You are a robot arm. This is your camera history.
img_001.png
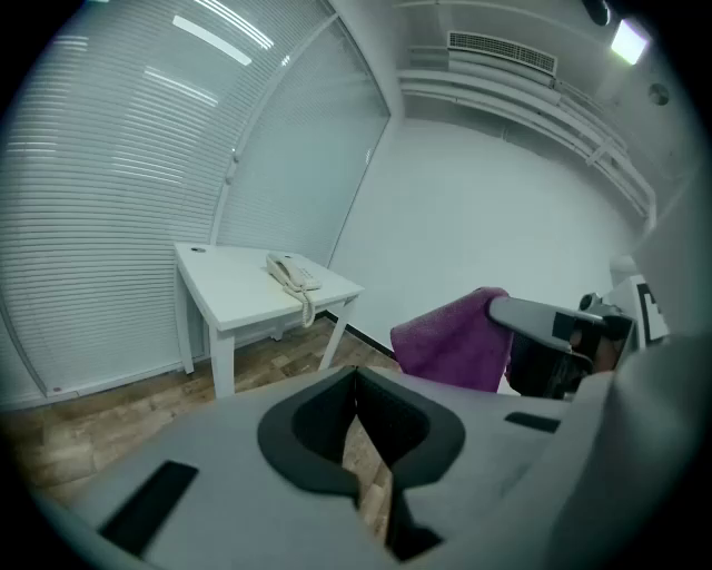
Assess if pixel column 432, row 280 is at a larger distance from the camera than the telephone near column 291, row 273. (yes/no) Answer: yes
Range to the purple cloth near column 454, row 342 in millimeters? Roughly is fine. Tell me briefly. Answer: Its depth is about 157 millimetres.
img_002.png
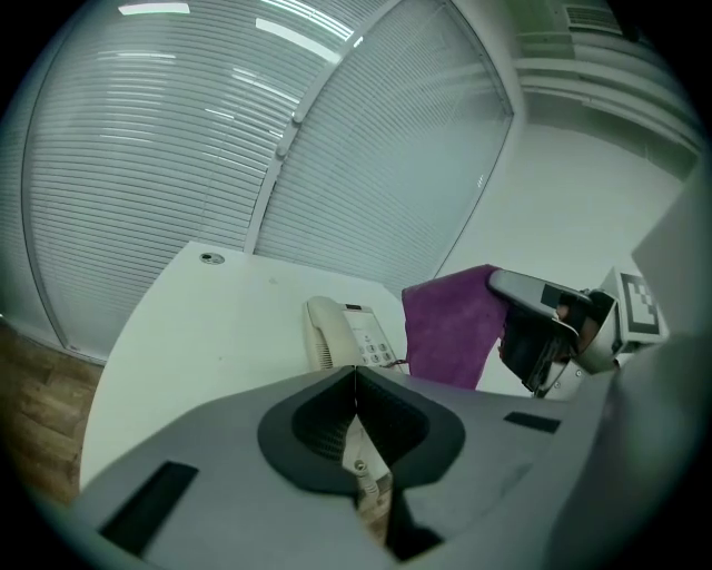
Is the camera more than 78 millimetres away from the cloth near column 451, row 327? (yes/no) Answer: yes
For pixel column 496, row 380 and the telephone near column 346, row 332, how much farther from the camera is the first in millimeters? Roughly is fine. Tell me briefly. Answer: Depth difference is 516 millimetres.
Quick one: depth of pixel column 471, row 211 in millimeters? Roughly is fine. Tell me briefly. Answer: 937 millimetres.
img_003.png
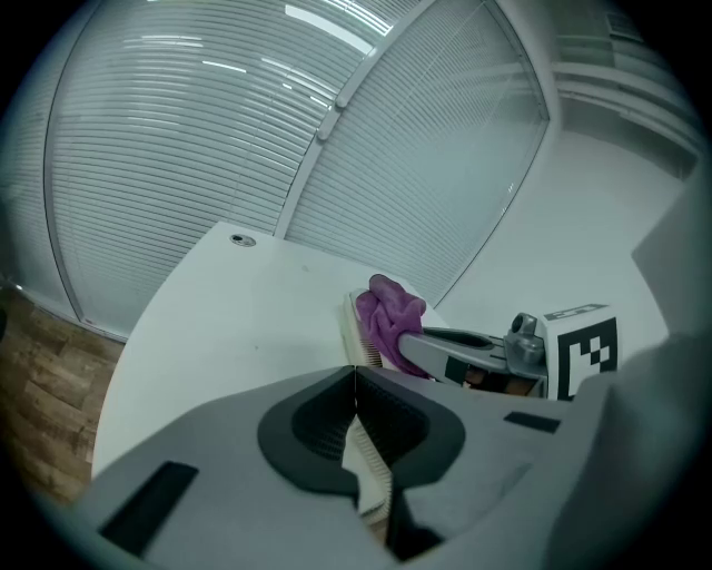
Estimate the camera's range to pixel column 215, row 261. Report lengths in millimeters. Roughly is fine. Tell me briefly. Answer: About 269 millimetres from the camera.
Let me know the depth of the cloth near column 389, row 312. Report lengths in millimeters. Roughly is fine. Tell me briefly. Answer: The depth is 198 millimetres.
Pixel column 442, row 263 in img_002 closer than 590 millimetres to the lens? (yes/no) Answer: no
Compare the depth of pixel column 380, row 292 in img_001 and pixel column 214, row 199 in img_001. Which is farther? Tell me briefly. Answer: Pixel column 380, row 292 in img_001 is the more distant one.
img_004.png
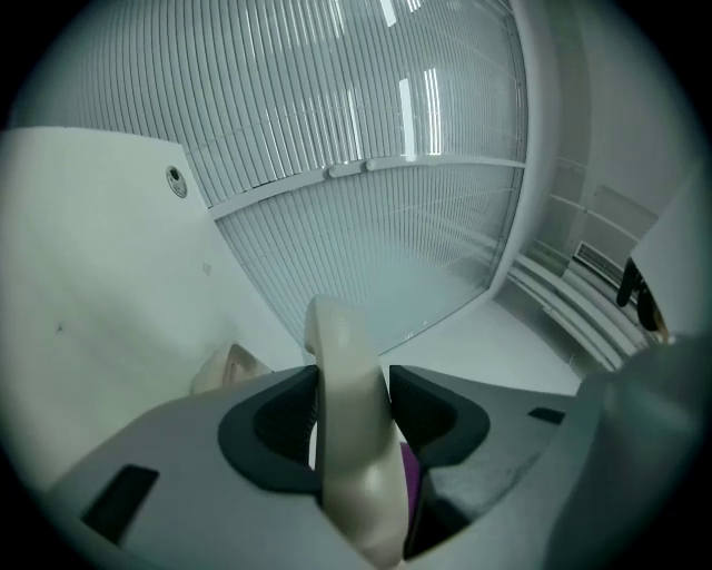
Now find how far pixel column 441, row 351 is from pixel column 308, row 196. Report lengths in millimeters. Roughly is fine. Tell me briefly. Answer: The distance is about 1229 millimetres.
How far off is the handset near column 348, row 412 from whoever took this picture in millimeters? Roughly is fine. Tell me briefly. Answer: Maybe 78 millimetres.
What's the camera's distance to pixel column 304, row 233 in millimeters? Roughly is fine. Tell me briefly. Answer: Around 485 millimetres.
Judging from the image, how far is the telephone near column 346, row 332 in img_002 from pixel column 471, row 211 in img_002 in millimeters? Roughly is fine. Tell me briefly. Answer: Looks like 1164 millimetres.
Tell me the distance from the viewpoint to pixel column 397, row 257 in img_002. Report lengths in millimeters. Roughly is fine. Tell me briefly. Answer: It's about 859 millimetres away.
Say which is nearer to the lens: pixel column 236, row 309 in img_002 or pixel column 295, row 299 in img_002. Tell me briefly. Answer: Looks like pixel column 236, row 309 in img_002.
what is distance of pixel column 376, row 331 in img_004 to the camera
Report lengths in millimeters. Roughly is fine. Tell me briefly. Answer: Estimated at 937 millimetres.
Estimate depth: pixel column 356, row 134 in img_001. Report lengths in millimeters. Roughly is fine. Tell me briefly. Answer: That's 1075 millimetres.
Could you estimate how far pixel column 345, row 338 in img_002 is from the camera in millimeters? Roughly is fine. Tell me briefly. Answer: Close to 245 millimetres.
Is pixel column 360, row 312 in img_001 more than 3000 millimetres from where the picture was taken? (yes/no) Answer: no
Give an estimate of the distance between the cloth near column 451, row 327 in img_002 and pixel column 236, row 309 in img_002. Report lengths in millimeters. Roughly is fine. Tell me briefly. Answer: Roughly 352 millimetres in a straight line.
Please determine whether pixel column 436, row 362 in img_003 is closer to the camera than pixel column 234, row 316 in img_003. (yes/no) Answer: yes
